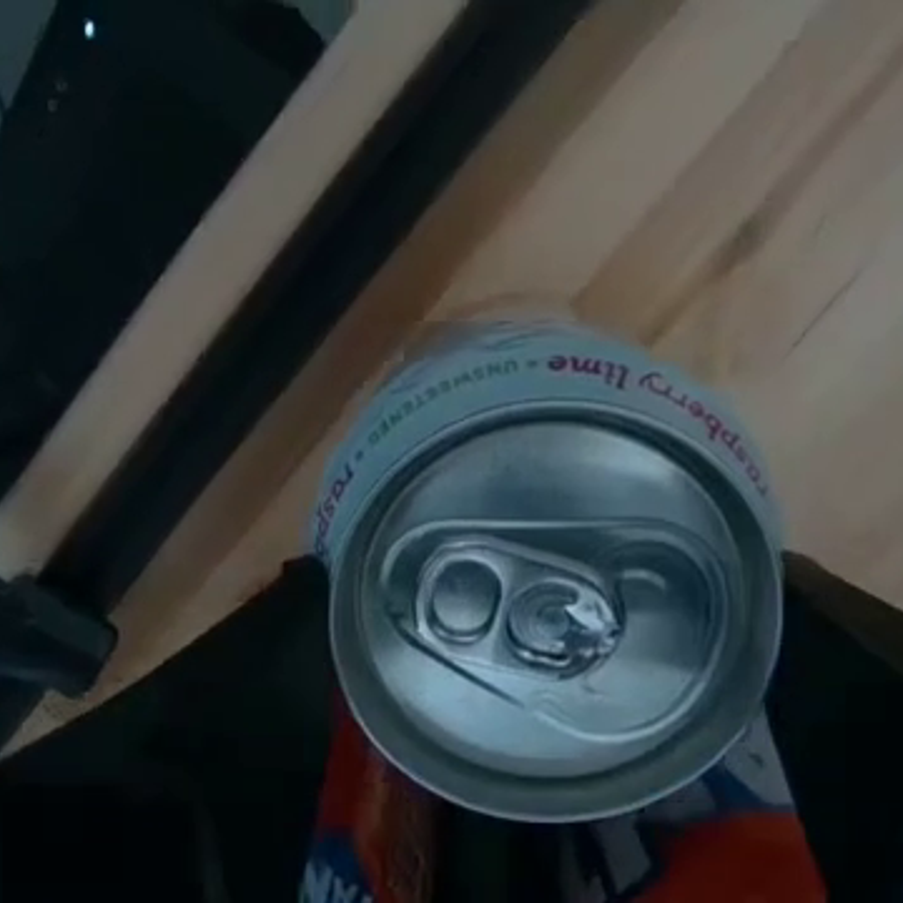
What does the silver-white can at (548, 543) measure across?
It's about 5.0 centimeters across.
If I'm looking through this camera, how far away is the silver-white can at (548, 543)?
9.2 centimeters.
